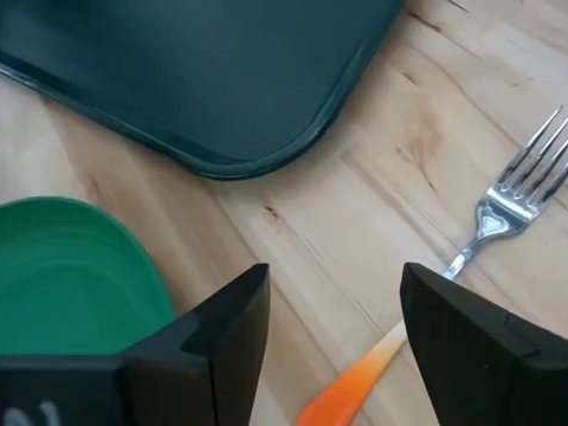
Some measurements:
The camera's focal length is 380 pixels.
Q: How far into the scene is the fork at 515,184, counting from the camera? Round it.
A: About 0.20 m.
Q: How far into the scene is the spot at 251,370, counting from the camera? Round it.
A: About 0.08 m.
Q: How far into the scene is the spot at 49,294, counting from the camera? Round it.
A: About 0.27 m.
Q: How far into the scene is the spot at 21,236, counting from the camera? Round it.
A: About 0.27 m.
Q: How far into the scene is the spot at 546,33, counting from the camera? Round it.
A: About 0.23 m.
Q: How far into the scene is the spot at 52,96, counting from the camera? Round it.
A: About 0.33 m.
